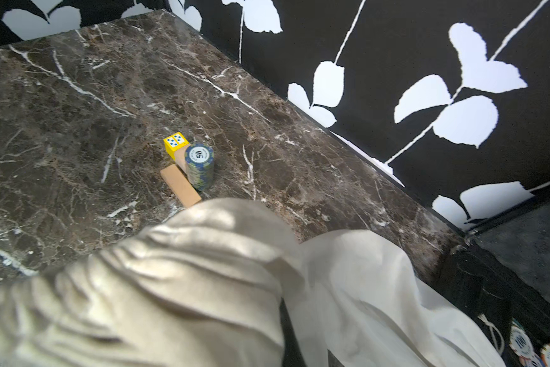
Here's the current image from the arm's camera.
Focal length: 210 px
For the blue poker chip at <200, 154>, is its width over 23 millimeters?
yes
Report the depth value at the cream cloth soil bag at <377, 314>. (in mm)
221
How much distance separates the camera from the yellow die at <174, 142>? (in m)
0.342
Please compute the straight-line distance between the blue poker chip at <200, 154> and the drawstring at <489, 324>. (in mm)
477
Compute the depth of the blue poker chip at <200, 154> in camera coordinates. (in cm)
29.6
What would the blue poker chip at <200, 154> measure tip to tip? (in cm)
6.7
